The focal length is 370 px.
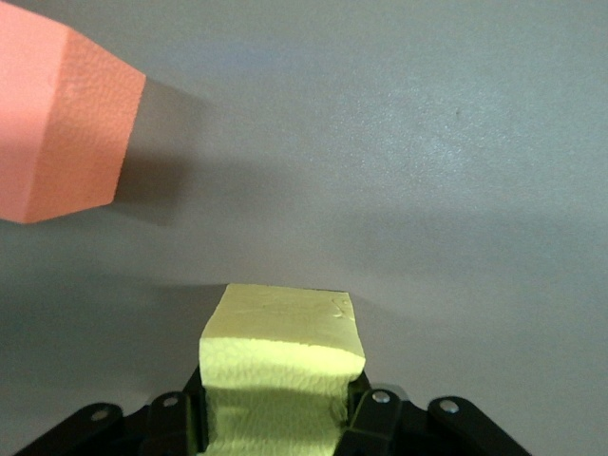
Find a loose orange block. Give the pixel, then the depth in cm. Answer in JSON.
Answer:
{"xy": [63, 123], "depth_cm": 11.3}

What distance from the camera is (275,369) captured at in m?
0.12

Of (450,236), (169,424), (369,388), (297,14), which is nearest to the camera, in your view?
(169,424)

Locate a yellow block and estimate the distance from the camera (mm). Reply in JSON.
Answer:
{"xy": [280, 366], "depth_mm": 119}

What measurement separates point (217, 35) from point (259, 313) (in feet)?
0.39

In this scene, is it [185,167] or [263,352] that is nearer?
[263,352]

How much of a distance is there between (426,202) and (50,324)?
0.631 feet

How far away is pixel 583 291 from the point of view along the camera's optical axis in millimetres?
194

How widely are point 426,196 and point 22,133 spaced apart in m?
0.16

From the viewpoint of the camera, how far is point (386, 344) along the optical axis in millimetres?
192

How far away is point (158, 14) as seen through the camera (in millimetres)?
156

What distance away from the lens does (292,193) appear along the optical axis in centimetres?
17.4

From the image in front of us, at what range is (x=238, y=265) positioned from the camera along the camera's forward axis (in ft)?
0.59

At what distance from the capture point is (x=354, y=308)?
0.613 feet

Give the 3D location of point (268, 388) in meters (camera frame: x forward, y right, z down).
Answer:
(0.120, -0.012, 0.052)

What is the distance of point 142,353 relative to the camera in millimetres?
183

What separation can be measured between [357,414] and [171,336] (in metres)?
0.11

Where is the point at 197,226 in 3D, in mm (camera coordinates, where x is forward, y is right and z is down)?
(174, -52, -1)

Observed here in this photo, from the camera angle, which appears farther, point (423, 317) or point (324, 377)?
point (423, 317)
